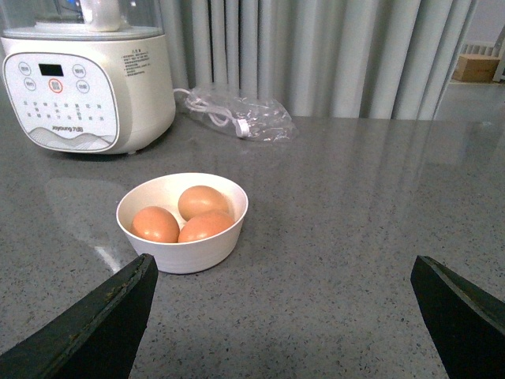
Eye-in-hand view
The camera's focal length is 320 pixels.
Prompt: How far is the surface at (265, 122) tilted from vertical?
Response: Roughly 46 degrees

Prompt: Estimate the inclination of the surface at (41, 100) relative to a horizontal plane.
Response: Roughly 89 degrees

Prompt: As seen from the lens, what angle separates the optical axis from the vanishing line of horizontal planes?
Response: Roughly 30 degrees

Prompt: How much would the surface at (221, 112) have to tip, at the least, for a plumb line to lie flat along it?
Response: Roughly 32 degrees

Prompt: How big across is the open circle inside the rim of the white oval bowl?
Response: Roughly 0.113 m

